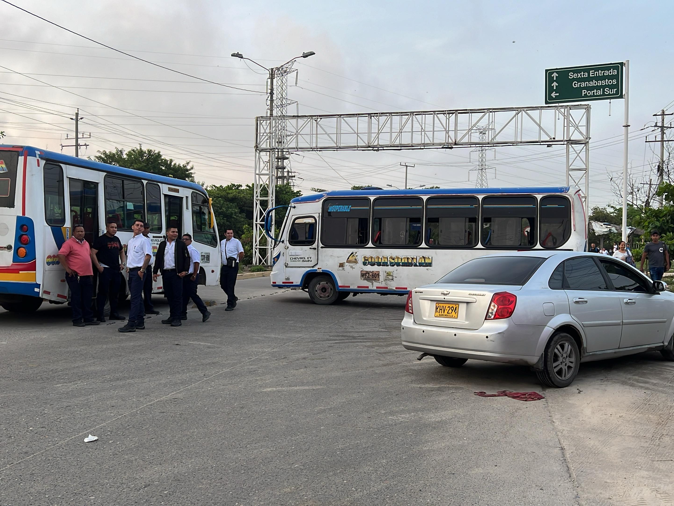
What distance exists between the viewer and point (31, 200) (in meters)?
10.5

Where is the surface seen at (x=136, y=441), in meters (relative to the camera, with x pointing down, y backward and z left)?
(1.39, -4.77, 1.47)

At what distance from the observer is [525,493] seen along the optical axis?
157 inches

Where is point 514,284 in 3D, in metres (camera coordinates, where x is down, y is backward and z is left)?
(0.33, -7.01, -1.87)

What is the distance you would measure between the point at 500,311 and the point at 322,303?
9987 mm

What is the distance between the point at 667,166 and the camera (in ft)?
136

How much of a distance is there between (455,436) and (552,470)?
0.87 meters

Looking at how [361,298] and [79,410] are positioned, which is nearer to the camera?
[79,410]

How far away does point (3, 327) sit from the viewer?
10.5 meters

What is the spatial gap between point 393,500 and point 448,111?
26097 millimetres

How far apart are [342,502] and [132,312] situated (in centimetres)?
763

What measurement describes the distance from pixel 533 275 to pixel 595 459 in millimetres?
2704

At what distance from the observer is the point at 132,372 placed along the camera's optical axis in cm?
726

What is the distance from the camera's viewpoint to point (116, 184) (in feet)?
41.9

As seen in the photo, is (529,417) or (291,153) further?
(291,153)

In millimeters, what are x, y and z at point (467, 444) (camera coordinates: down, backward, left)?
(1424, -4948, -973)

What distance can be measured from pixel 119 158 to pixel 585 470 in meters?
56.7

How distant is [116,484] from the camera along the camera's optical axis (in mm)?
3933

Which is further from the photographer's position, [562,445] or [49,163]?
[49,163]

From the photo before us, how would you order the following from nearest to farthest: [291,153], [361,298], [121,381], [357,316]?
[121,381]
[357,316]
[361,298]
[291,153]

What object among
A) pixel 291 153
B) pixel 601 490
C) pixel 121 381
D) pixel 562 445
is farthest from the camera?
pixel 291 153

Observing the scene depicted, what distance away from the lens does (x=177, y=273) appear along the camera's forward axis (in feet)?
36.9

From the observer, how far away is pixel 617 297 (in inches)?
302
